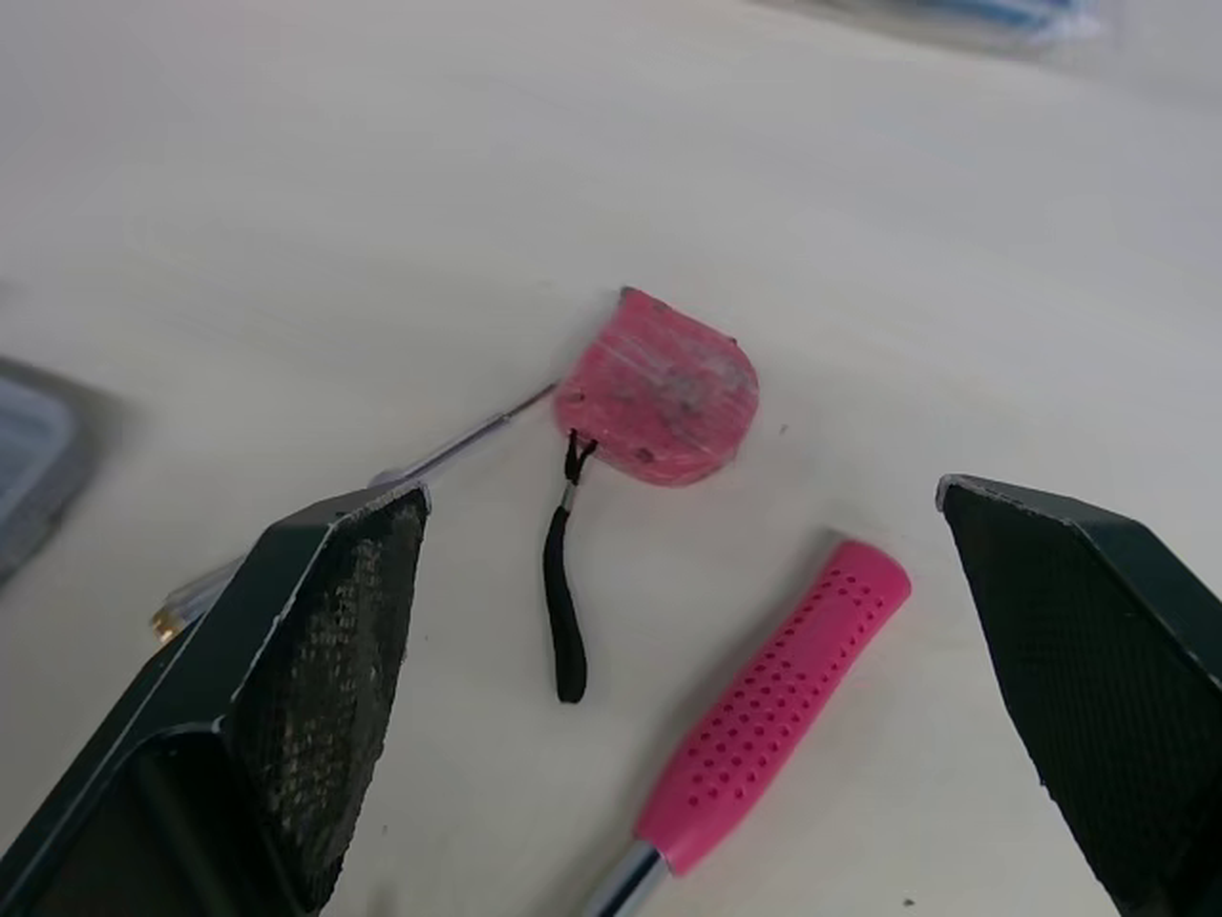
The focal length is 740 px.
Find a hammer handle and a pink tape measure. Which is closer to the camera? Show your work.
Hammer handle: pixel (764, 726), depth: about 18.0 cm
Pink tape measure: pixel (653, 405), depth: about 22.6 cm
Depths: 18.0 < 22.6
Closer: hammer handle
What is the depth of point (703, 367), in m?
0.237
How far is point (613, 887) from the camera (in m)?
0.165
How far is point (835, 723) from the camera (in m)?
0.187
